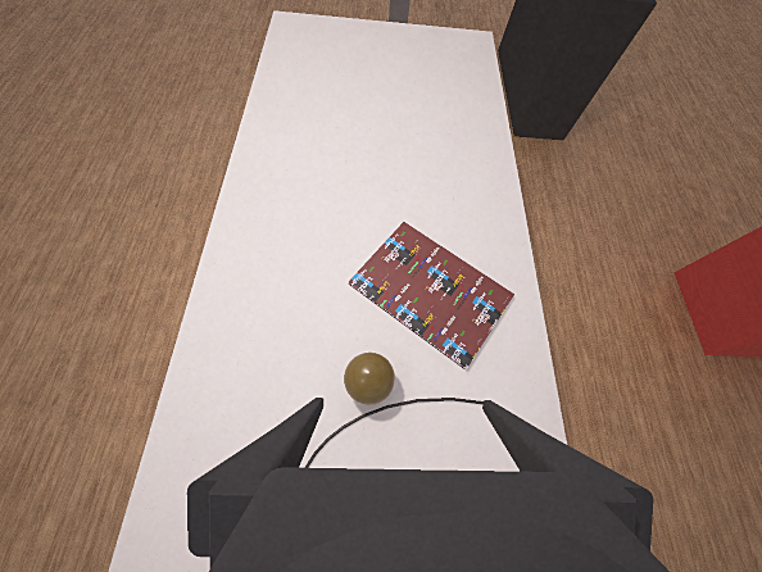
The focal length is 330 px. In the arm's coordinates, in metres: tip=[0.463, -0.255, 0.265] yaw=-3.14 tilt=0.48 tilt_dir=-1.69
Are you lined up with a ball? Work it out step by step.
Ball: pixel (368, 378)
Spot straight below the gripper: (377, 424)
Error right in the image ≈ -0.015 m
Error up in the image ≈ 0.048 m
Image right, in the arm's axes = (cos(yaw), sin(yaw)) = (cos(-3.14), sin(-3.14)) = (-1.000, -0.002)
Image up, in the arm's axes = (-sin(yaw), cos(yaw)) = (0.002, -1.000)
Move = error right × image right + error up × image up = -0.015 × (-1.000, -0.002) + 0.048 × (0.002, -1.000) = (0.015, -0.048) m
Goal = tip + move = (0.463, -0.255) + (0.015, -0.048) = (0.478, -0.303) m
Distance to move = √(0.015² + (-0.048)²) = 0.050 m
Lined up (within 0.02 m)? 0.050 ≥ 0.02, so no
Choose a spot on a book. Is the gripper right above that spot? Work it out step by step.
Book: pixel (432, 293)
Spot straight below the gripper: (377, 424)
Error right in the image ≈ 0.080 m
Error up in the image ≈ 0.192 m
Image right, in the arm's axes = (cos(yaw), sin(yaw)) = (cos(-3.14), sin(-3.14)) = (-1.000, -0.002)
Image up, in the arm's axes = (-sin(yaw), cos(yaw)) = (0.002, -1.000)
Move = error right × image right + error up × image up = 0.080 × (-1.000, -0.002) + 0.192 × (0.002, -1.000) = (-0.080, -0.192) m
Goal = tip + move = (0.463, -0.255) + (-0.080, -0.192) = (0.383, -0.447) m
Distance to move = √((-0.080)² + (-0.192)²) = 0.208 m
Lined up (within 0.02 m)? 0.208 ≥ 0.02, so no
